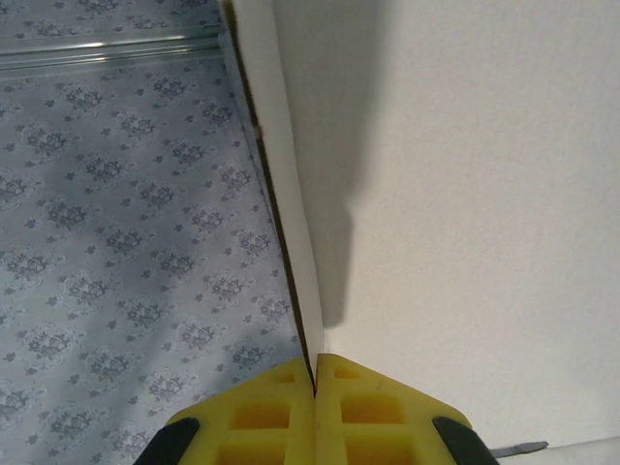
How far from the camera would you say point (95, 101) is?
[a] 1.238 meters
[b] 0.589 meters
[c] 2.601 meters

[b]

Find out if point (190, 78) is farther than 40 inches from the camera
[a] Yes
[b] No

[b]

